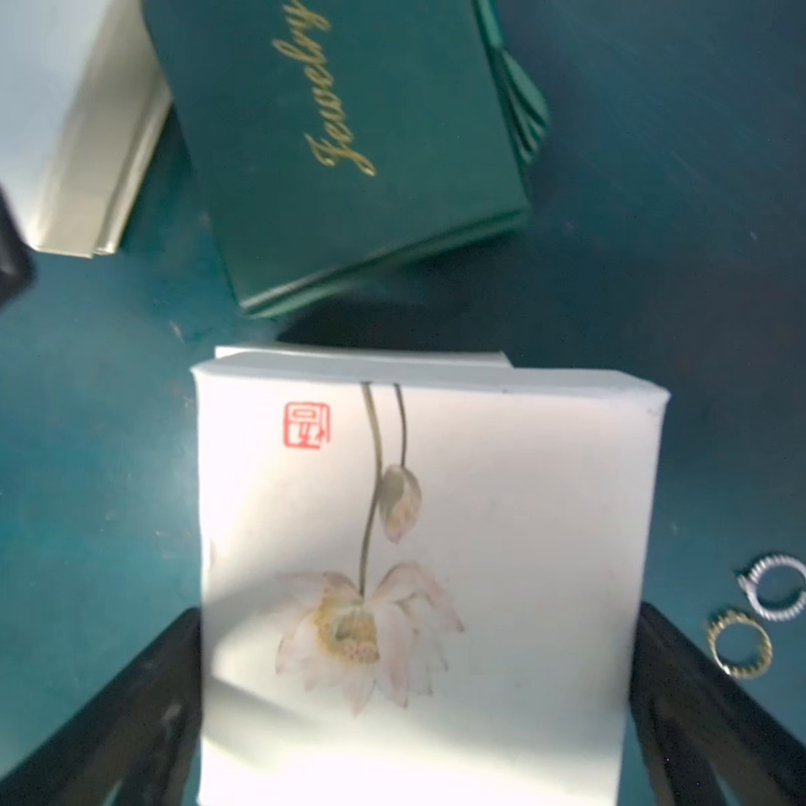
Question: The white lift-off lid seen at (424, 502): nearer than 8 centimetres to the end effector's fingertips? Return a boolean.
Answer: true

